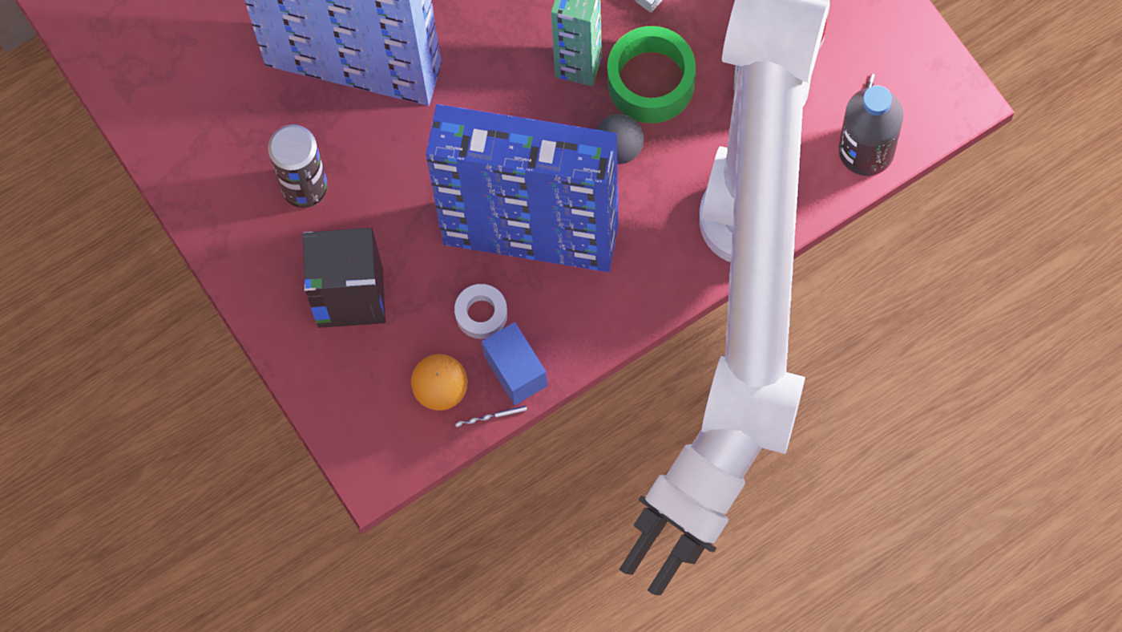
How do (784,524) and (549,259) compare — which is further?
(784,524)

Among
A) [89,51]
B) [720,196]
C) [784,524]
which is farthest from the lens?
[784,524]

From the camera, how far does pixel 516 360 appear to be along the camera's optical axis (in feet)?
10.515

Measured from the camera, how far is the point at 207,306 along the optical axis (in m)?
4.281

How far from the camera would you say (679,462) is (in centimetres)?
299.1

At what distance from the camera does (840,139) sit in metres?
3.302

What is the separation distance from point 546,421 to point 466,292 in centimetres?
96.7

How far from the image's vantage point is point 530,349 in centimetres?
320.8

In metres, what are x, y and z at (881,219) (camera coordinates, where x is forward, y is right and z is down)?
(4.297, 0.473, -0.142)

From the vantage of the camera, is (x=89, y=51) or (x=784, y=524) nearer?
(x=89, y=51)

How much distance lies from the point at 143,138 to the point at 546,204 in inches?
20.91

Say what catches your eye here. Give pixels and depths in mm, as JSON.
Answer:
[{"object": "bottle", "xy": [870, 131], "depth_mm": 3207}, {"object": "box", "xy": [524, 187], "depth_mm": 3070}]

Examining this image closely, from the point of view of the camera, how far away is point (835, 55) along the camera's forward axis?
336.6 cm

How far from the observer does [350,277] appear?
124.02 inches

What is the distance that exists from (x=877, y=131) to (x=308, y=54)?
64.8 centimetres

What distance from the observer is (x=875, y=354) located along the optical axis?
4235 mm

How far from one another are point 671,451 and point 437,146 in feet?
4.132

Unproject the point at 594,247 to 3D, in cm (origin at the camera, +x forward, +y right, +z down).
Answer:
(321.8, 3.7, -7.6)
